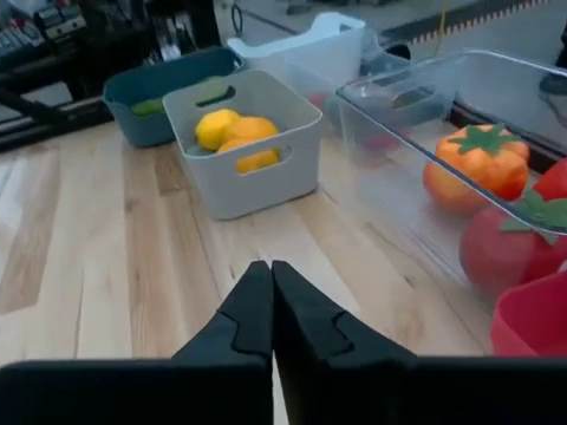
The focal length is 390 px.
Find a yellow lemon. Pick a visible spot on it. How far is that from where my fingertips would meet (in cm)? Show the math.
Where the fingertips would meet: pixel (268, 280), depth ≈ 10.9 cm
Yellow lemon: pixel (219, 119), depth ≈ 46.6 cm
Forward = object depth - fingertip depth = 46.6 - 10.9 = 35.7 cm
Right of the fingertips ≈ -2.6 cm
Down from the fingertips ≈ -13.4 cm
Distance = √(forward² + right² + down²) = √(35.7² + (-2.6)² + (-13.4)²) = 38.2 cm
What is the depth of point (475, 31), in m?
2.99
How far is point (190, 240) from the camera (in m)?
0.37
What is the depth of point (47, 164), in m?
0.58
